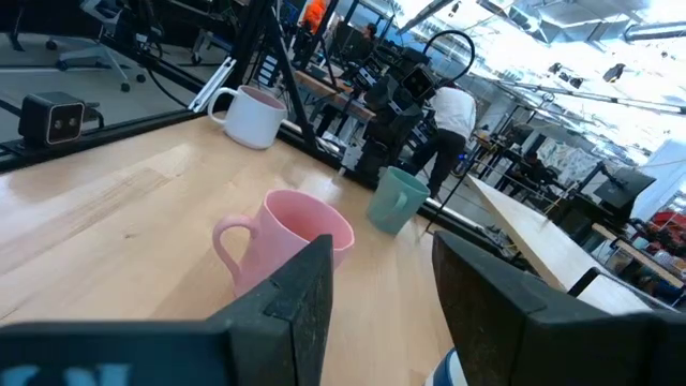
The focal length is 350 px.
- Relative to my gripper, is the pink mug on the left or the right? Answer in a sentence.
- The answer is left.
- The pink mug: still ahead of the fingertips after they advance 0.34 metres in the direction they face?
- No
